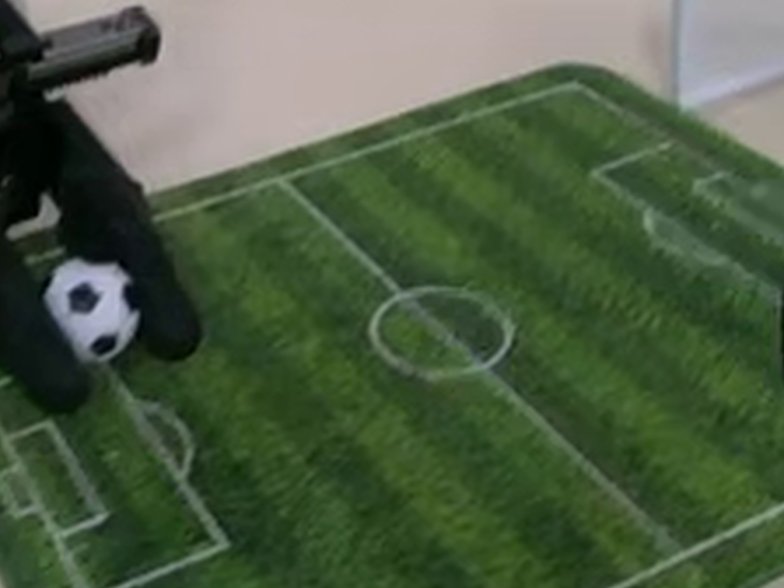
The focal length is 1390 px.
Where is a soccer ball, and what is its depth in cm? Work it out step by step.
Pixel: (89, 295)
Endpoints: (72, 260), (117, 351)
Span in pixels = √((117 - 72)² + (351 - 260)²) = 102 px
Actual span ≈ 2.2 cm
Depth = focal length × actual span / span in pixels = 1390 × 2.2 / 102 = 30.0 cm
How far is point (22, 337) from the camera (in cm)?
28.9
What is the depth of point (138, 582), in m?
0.277
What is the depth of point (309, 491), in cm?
29.5
